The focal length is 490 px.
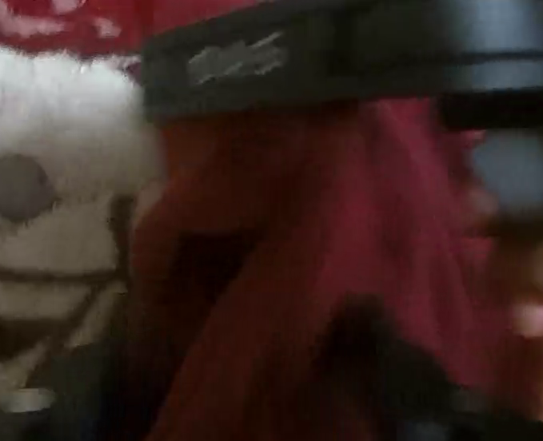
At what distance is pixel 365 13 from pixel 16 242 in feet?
0.37

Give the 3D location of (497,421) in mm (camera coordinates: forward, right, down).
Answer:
(73, 39, 35)

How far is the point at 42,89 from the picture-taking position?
0.16 meters

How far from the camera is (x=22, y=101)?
0.15 m

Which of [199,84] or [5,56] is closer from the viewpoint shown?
[199,84]

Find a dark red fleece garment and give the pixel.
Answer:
(273, 280)

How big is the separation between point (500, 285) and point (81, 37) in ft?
0.59

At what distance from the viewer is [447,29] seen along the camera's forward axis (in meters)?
0.07

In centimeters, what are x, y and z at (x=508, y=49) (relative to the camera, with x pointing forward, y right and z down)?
(6.4, 3.6, -2.5)

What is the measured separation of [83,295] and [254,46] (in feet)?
0.28

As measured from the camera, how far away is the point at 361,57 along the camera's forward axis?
2.90 inches

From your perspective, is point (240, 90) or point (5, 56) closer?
point (240, 90)

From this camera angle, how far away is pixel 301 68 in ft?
0.27

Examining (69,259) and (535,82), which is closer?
(535,82)

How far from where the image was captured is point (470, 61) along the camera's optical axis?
68 mm

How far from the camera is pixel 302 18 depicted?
79mm

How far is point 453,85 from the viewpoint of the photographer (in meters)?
0.07
